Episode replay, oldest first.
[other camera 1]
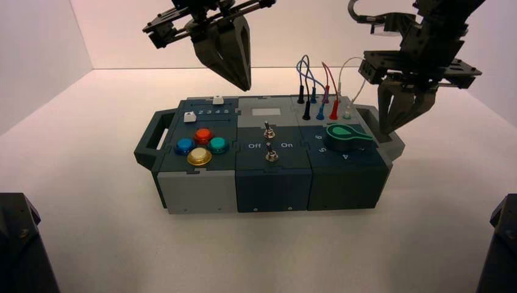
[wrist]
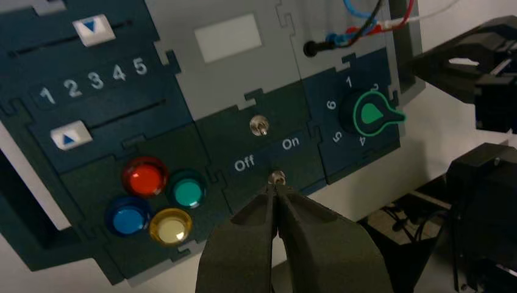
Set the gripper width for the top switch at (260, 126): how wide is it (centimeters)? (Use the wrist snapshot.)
It's about 1.7 centimeters across.
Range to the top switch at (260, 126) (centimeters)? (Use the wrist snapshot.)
Roughly 22.7 centimeters from the viewpoint.
